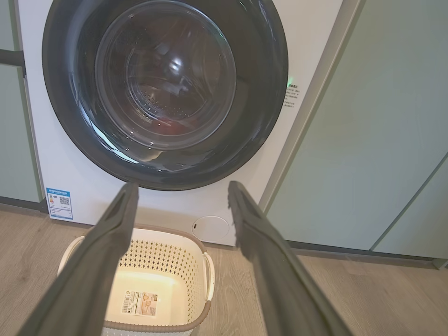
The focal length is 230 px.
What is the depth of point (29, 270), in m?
0.592
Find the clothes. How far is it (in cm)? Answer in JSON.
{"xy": [170, 124], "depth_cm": 56.3}
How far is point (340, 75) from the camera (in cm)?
48.5
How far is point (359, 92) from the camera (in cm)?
50.2
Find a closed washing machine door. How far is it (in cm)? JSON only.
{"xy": [165, 88], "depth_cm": 52.6}
